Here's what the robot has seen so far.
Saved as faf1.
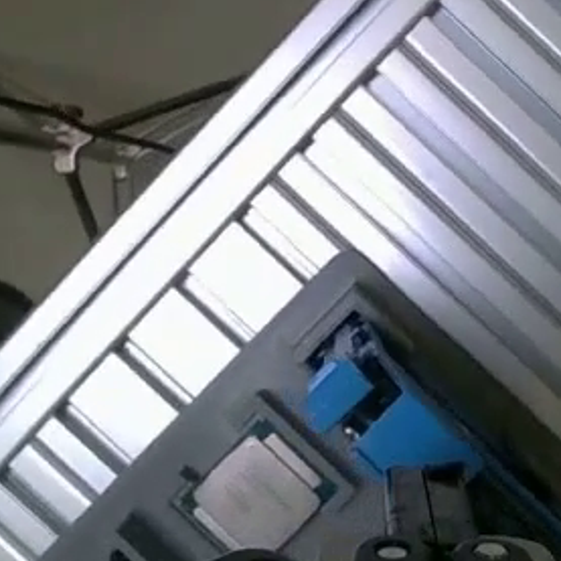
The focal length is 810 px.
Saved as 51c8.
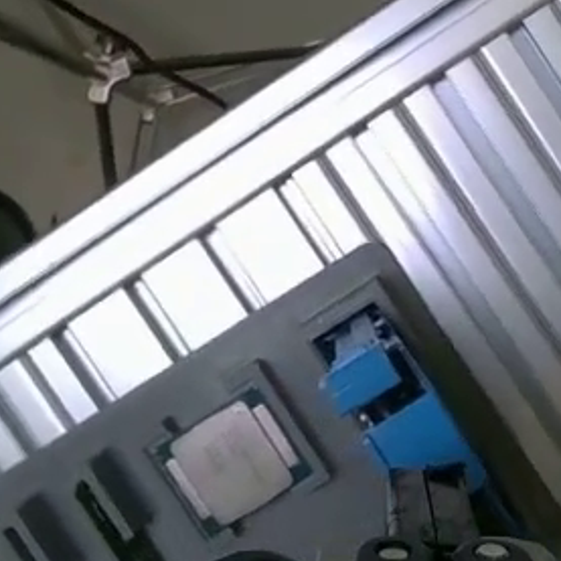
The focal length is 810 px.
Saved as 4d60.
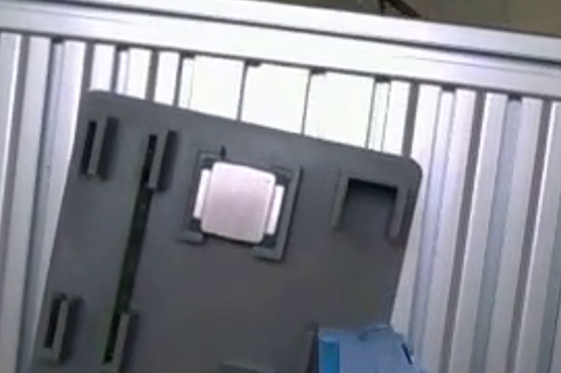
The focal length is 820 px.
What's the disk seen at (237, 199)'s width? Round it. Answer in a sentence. Width-wise, the disk seen at (237, 199) comes in at 5 cm.
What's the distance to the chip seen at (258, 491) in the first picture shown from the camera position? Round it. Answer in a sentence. The chip seen at (258, 491) in the first picture shown appears at a camera distance of 33 cm.
